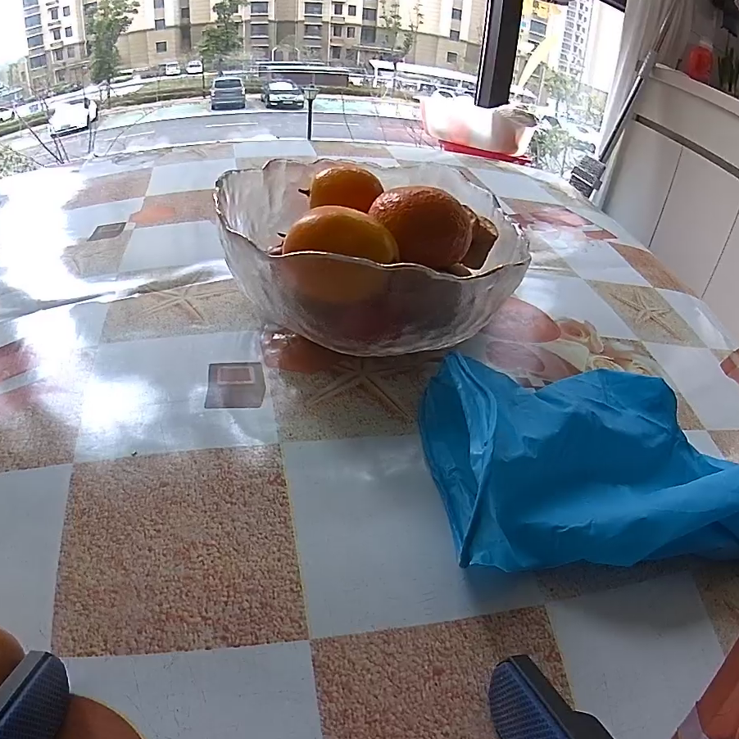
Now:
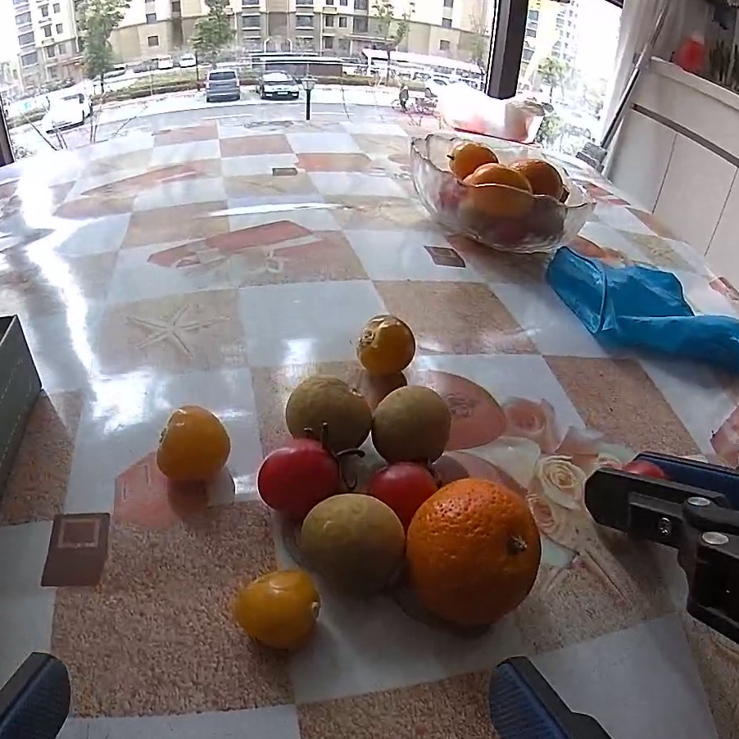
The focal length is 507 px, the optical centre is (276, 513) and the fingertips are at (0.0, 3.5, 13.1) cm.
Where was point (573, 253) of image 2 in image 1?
[472, 358]
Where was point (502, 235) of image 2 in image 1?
[354, 330]
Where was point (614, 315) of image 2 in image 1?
[498, 527]
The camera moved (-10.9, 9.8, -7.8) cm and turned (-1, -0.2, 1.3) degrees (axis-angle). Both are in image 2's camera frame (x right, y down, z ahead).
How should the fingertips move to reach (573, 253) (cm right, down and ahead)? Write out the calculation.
Same point in image 1: (472, 358)
Lens distortion: too large to triangulate
Estimated depth ≈ 22.3 cm
Right of the camera ≈ 16.8 cm
Down from the camera ≈ -14.7 cm
From the fingertips = (right, down, depth) - fingertips = (16.8, -14.7, 22.3) - (0.0, 3.5, 13.1) = (16.8, -18.2, 9.2) cm
If I closed now, would that point be between the fingertips? no
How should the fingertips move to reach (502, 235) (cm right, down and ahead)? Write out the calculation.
Same point in image 1: (354, 330)
Lens distortion: too large to triangulate
Estimated depth ≈ 24.5 cm
Right of the camera ≈ 13.4 cm
Down from the camera ≈ -16.5 cm
From the fingertips = (right, down, depth) - fingertips = (13.4, -16.5, 24.5) - (0.0, 3.5, 13.1) = (13.4, -20.0, 11.4) cm
If I closed now, would that point be between the fingertips? no
